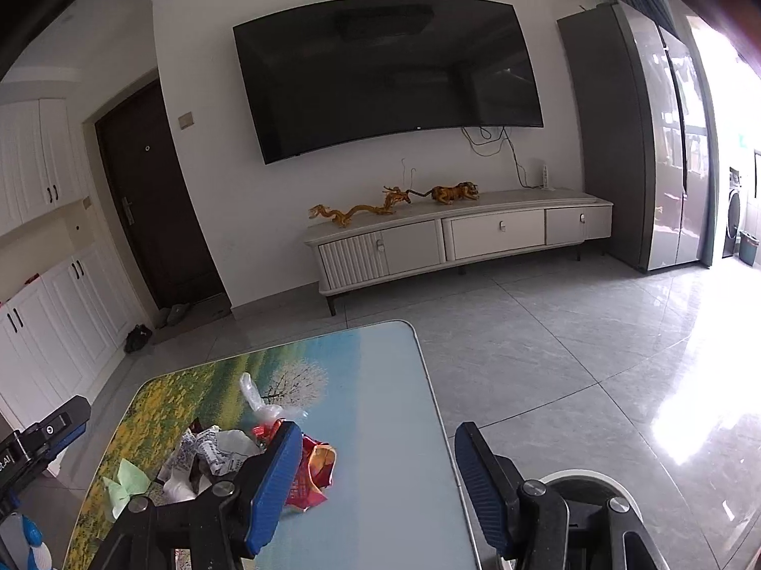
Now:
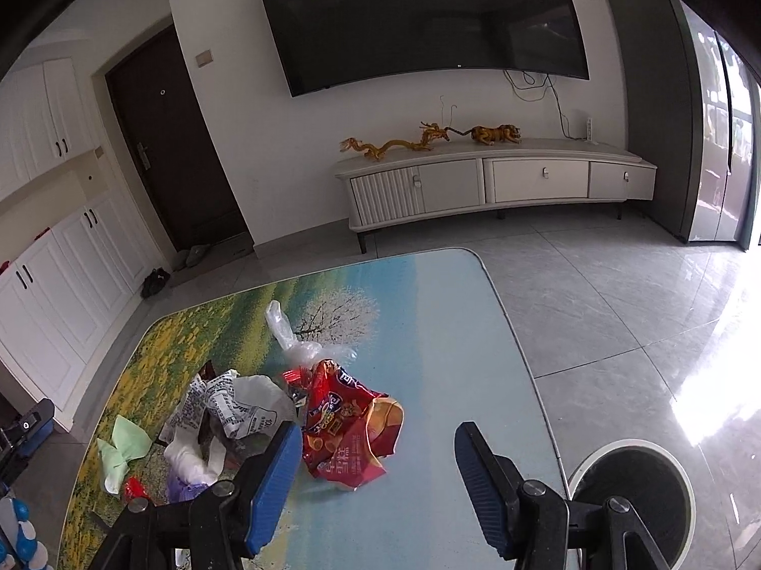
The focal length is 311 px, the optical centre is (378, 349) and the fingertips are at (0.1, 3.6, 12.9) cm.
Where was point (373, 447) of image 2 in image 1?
[316, 480]
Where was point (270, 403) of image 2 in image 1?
[243, 449]
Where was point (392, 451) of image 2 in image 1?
[329, 483]
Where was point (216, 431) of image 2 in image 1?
[204, 471]
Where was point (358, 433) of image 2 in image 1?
[304, 470]
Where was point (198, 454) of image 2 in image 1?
[190, 489]
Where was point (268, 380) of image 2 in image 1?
[242, 433]
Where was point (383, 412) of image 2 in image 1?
[322, 455]
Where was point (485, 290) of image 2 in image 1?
[414, 359]
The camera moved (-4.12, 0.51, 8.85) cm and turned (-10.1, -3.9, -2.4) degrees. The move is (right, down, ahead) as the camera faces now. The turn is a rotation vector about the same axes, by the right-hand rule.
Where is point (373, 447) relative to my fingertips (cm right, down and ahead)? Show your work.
Match in image 1: (316, 480)
Lens distortion: too large to triangulate
Estimated depth ≈ 20.8 cm
Right of the camera ≈ -0.3 cm
Down from the camera ≈ 6.8 cm
From the fingertips = (right, down, depth) - fingertips = (-0.3, 6.8, 20.8) - (0.1, 3.6, 12.9) = (-0.4, 3.2, 7.9) cm
Between the fingers? no
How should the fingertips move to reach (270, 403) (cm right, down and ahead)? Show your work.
Match in image 1: (243, 449)
Lens distortion: too large to triangulate
Estimated depth ≈ 21.9 cm
Right of the camera ≈ -8.0 cm
Down from the camera ≈ 4.0 cm
From the fingertips = (right, down, depth) - fingertips = (-8.0, 4.0, 21.9) - (0.1, 3.6, 12.9) = (-8.1, 0.4, 9.0) cm
Between the fingers? no
